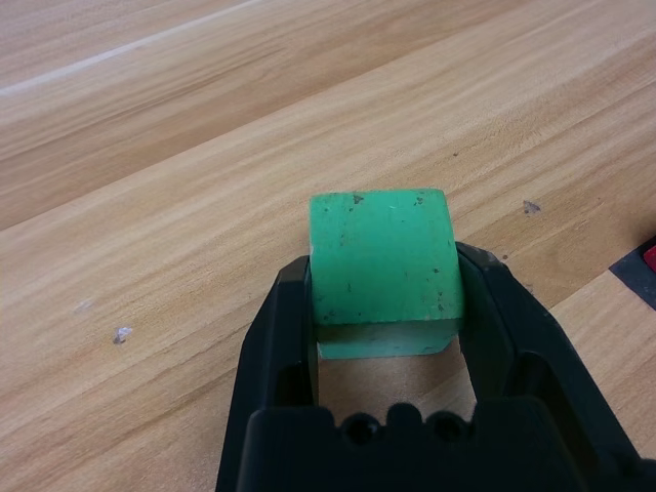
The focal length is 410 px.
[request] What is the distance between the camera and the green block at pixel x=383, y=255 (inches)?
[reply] The camera is 4.3 inches from the green block at pixel x=383, y=255.
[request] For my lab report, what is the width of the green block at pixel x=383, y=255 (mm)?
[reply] It measures about 39 millimetres.
